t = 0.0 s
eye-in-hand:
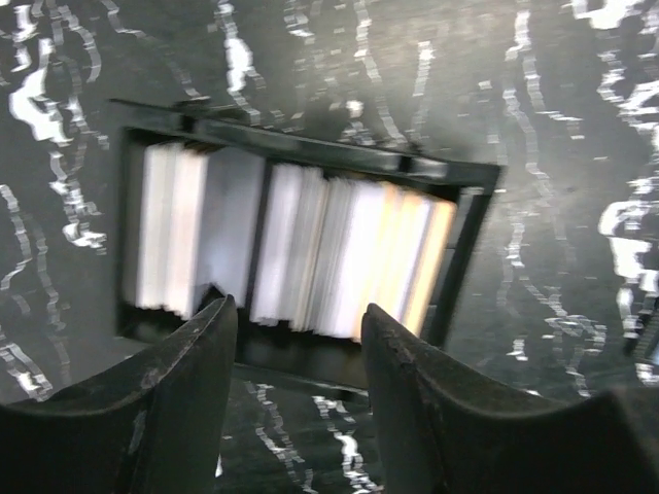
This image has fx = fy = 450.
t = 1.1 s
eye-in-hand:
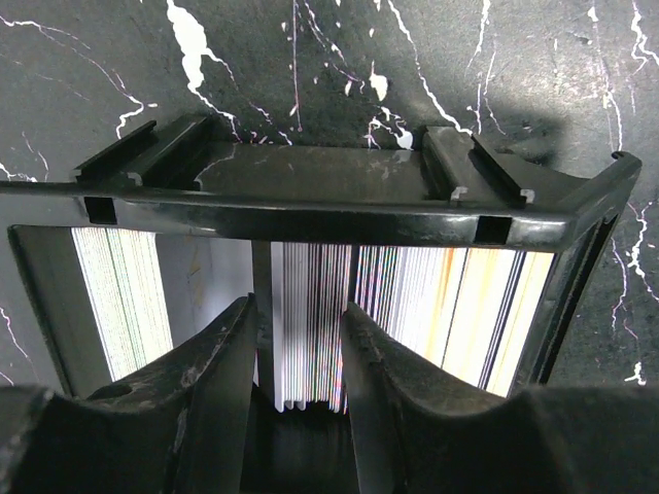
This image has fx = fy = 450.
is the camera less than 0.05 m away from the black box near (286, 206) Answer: no
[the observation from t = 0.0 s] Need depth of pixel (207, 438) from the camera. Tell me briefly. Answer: About 0.104 m from the camera.
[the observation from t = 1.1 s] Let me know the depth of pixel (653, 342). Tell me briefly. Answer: Somewhere near 0.208 m.
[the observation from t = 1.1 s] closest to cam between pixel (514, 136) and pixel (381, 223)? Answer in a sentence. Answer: That's pixel (381, 223).
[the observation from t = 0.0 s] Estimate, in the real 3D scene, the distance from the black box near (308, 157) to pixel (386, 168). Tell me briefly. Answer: Best guess: 0.031 m.
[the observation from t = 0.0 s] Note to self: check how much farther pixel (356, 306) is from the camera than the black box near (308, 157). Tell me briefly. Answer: Looks like 0.058 m.
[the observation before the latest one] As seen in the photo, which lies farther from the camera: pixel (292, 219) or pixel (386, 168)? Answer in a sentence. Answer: That would be pixel (292, 219).
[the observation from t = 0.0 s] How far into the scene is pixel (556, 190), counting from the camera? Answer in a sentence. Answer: The depth is 0.258 m.
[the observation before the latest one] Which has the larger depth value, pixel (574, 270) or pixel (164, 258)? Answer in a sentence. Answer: I think pixel (574, 270).
